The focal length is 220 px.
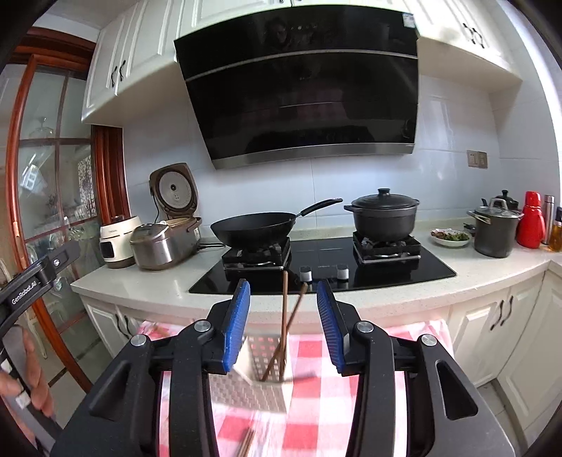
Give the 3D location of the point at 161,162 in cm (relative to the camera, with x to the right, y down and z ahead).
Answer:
(-69.5, -40.1, 106.2)

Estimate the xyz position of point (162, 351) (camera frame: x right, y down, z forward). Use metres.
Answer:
(-0.047, 0.047, 0.067)

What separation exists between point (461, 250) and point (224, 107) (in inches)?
41.80

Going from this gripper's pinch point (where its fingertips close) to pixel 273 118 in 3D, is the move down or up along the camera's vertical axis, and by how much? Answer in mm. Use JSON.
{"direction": "up", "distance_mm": 479}

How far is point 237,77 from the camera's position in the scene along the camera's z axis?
639 mm

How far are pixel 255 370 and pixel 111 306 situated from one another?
698 mm

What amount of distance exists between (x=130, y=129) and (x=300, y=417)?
160.1cm

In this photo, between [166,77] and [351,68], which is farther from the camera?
[166,77]

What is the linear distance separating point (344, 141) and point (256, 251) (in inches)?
21.81

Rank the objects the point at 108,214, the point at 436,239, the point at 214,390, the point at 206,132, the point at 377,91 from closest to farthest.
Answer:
the point at 214,390 → the point at 377,91 → the point at 436,239 → the point at 206,132 → the point at 108,214

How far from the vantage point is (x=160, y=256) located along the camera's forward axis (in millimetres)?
770

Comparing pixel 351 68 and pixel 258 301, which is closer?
pixel 258 301

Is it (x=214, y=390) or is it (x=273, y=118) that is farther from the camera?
(x=273, y=118)

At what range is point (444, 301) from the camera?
41.4cm

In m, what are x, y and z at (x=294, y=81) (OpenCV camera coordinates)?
(0.046, -0.547, 0.644)

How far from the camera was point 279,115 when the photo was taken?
2.453 feet

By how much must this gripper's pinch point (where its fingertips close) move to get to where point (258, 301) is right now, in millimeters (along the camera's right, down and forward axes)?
(-60, 137, 397)

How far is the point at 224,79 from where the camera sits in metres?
0.643

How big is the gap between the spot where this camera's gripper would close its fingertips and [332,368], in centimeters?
37.3

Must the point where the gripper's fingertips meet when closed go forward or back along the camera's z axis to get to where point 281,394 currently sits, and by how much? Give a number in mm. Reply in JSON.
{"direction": "forward", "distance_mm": 137}

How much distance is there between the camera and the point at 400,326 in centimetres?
46.2

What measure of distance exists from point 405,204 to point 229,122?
712mm

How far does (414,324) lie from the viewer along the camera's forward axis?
0.454 m

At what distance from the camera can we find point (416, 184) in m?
0.905

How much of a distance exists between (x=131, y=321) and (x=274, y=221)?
27.76 inches

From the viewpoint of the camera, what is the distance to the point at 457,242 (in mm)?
624

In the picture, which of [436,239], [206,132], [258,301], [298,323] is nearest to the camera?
[298,323]
